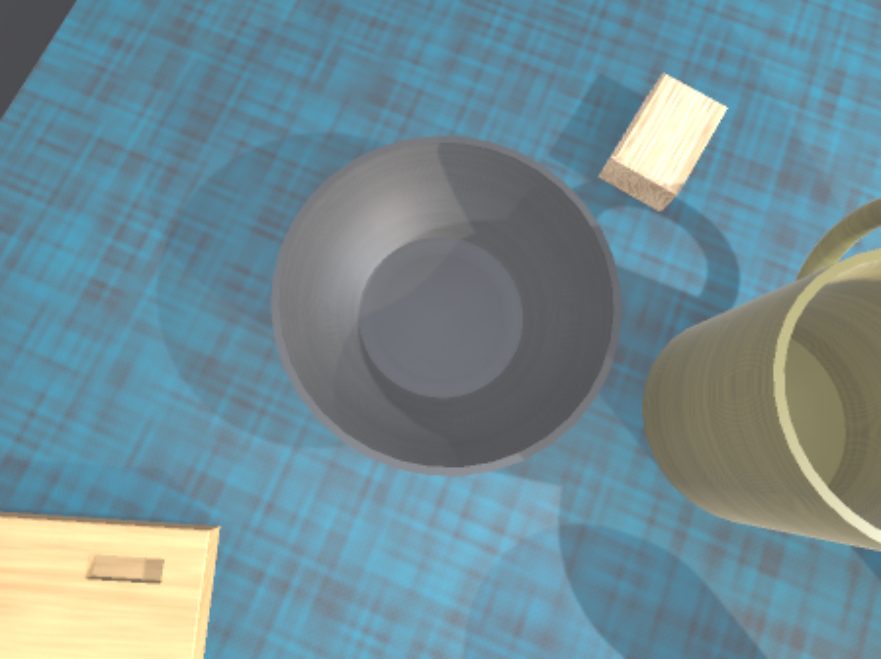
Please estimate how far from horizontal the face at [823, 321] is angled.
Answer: approx. 90°
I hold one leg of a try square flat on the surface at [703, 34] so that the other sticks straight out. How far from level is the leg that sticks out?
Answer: approx. 90°
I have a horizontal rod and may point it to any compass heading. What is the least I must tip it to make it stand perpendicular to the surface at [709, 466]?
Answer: approx. 0°
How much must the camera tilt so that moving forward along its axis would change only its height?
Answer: approx. 12°
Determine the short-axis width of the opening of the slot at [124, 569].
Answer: approx. 0.9 cm
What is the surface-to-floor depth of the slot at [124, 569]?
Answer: approx. 0.6 cm
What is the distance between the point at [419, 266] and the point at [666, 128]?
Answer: approx. 12.1 cm
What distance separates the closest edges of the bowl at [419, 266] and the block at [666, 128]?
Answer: approx. 3.7 cm
